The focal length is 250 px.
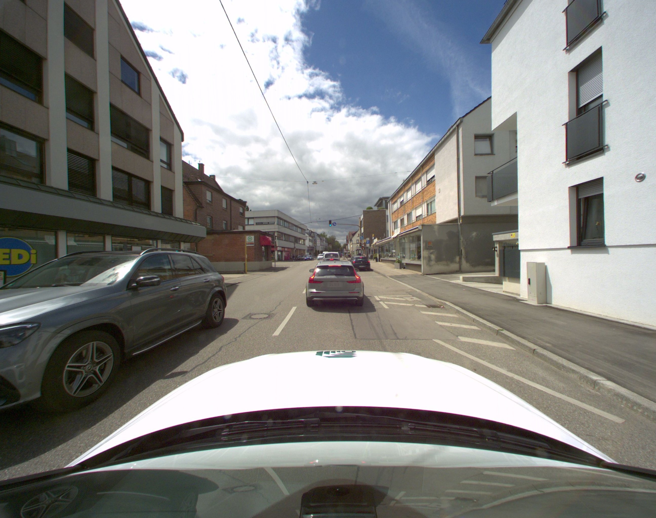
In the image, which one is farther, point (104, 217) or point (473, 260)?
point (473, 260)

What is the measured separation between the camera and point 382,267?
25.7 m

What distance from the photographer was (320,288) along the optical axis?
24.0 feet

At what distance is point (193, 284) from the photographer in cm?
495

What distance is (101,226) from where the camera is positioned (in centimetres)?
1042

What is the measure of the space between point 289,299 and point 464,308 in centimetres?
577

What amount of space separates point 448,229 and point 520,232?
8.84m

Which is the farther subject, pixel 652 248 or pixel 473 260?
pixel 473 260

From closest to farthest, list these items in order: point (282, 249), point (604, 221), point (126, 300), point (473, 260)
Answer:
point (126, 300), point (604, 221), point (473, 260), point (282, 249)

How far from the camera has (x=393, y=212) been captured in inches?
1447

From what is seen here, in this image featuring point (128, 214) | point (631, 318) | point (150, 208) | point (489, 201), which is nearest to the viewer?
point (631, 318)

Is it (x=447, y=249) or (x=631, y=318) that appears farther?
(x=447, y=249)

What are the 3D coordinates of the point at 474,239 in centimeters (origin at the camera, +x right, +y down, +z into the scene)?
(963, -122, 1666)

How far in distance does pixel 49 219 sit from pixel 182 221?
7.38 meters

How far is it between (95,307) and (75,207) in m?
9.62

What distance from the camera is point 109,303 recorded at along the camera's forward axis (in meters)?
3.11

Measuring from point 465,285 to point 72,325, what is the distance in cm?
1249

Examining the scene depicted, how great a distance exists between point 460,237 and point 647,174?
39.3ft

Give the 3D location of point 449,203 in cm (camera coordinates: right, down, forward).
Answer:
(870, -399, 1832)

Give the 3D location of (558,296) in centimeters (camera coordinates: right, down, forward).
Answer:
(628, 107, 681)

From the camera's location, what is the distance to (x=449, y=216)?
18.3 meters

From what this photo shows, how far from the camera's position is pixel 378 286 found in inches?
505

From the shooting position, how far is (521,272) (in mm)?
8091
